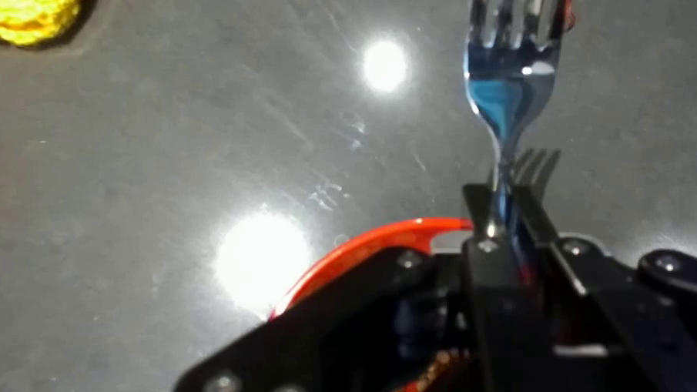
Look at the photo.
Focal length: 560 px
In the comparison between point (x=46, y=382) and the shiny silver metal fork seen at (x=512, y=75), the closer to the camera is the shiny silver metal fork seen at (x=512, y=75).
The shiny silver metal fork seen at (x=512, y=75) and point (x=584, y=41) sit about 15.6 centimetres from each other.
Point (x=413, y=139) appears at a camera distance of 26.7 centimetres.
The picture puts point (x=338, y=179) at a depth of 26.4 centimetres.
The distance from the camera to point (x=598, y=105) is 26.6 centimetres.
